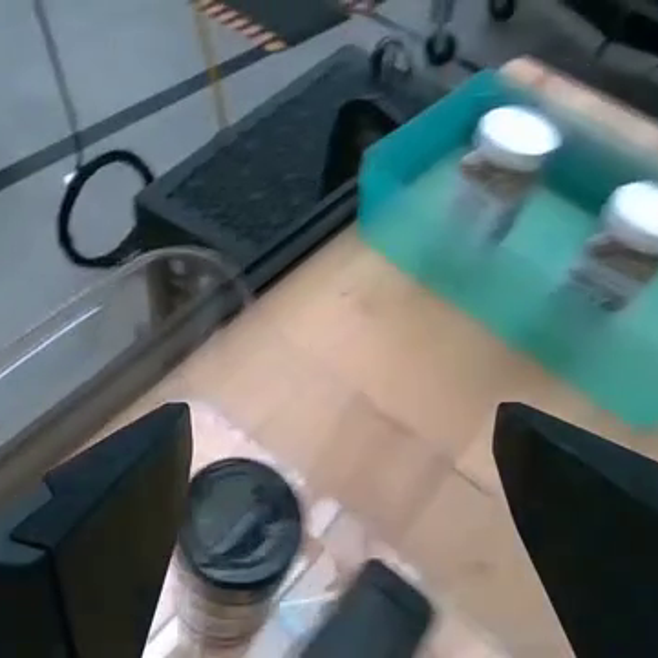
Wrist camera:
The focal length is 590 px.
**Question:** In the gripper's frame of reference, is the lid at (651,212) up or down from the jaws' axis, and how much?
**Answer:** The gripper-frame vertical offset from the gripper line to the lid at (651,212) comes out to 0.9 cm up.

**Question:** Depth reading at the lid at (651,212)?
**Answer:** The z-distance from the camera to the lid at (651,212) is 31.6 cm.

**Question:** Tell me the sideways distance I'd have to cover to line up with the lid at (651,212).
**Answer:** Lining my fingers up with the lid at (651,212) takes a sideways move of 18.6 cm to the right.

